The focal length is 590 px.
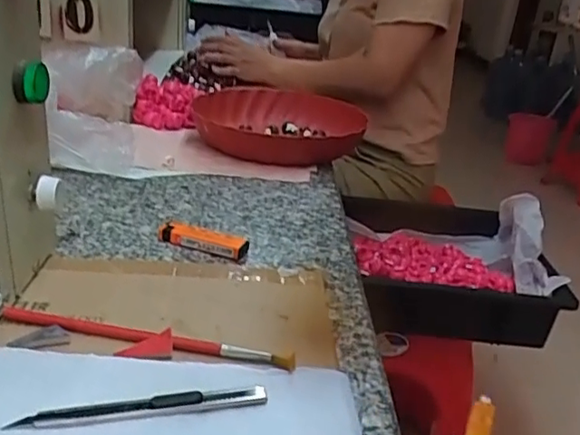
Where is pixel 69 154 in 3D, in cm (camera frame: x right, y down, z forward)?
(-24.4, -7.0, 65.4)

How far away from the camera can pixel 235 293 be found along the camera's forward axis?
45.1cm

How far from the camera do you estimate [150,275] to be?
0.463m

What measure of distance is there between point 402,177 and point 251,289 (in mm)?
745

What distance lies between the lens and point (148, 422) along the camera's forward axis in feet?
1.043

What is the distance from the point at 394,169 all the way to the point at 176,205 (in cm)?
62.0

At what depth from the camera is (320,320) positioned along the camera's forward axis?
43.8 centimetres

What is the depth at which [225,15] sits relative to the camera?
1379 millimetres

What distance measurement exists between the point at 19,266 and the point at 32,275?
25mm

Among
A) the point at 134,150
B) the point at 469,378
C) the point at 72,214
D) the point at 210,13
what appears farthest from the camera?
the point at 210,13

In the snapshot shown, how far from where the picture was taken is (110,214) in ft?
1.889

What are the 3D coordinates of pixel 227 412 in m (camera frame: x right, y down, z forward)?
(-0.035, 0.110, 0.333)

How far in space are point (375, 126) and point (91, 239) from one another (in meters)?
0.709

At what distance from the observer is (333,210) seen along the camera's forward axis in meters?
0.635

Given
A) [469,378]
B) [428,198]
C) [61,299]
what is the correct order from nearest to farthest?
1. [61,299]
2. [469,378]
3. [428,198]

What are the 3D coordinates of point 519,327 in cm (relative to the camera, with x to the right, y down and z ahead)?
(31.9, 15.3, 81.9)

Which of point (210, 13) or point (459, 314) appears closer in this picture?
point (459, 314)

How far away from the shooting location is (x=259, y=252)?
53.7 centimetres

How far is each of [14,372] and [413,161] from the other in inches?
35.76

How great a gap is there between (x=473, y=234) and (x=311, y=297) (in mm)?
671

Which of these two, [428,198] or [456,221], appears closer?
[456,221]

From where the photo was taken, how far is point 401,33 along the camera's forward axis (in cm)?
100.1

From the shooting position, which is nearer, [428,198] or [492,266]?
[492,266]
